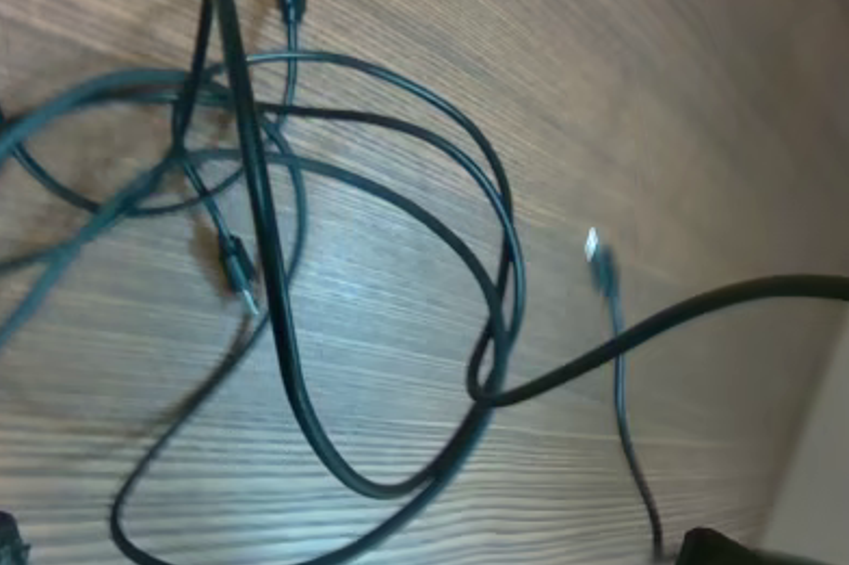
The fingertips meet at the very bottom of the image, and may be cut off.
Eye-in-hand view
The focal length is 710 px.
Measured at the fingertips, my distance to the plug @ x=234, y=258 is 7.5 inches.
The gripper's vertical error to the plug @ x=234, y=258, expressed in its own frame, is 1.2 inches down.
